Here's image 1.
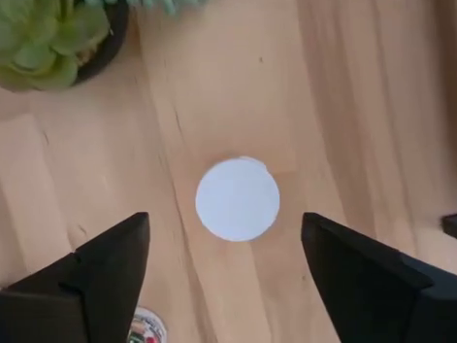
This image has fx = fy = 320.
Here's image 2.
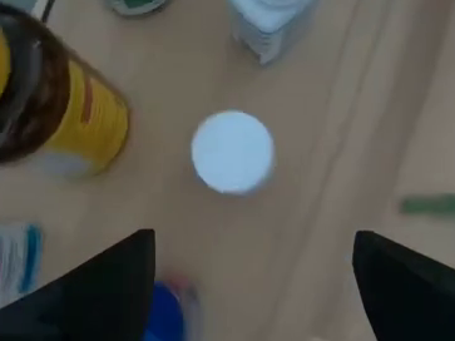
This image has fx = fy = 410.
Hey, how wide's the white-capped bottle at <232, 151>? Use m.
0.038 m.
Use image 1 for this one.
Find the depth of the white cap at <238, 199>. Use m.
0.168 m.
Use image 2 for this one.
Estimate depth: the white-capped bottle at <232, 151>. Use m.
0.186 m.
